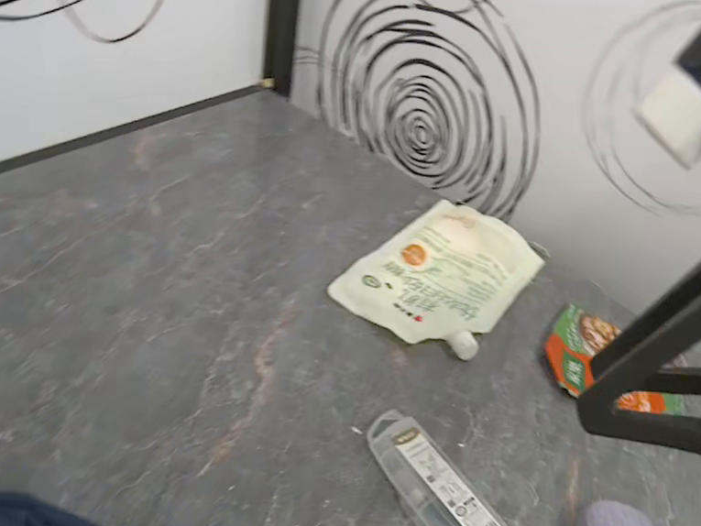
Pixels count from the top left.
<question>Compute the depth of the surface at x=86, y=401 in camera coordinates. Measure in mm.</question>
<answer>442 millimeters</answer>
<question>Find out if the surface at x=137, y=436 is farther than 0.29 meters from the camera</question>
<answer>yes</answer>
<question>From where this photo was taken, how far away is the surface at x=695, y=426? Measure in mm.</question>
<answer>202 millimeters</answer>
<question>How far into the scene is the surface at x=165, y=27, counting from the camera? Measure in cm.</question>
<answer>74.2 centimeters</answer>
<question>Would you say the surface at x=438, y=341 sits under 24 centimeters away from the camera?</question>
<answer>no</answer>
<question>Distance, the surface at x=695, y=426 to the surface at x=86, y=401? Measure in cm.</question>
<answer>38.5 centimeters</answer>
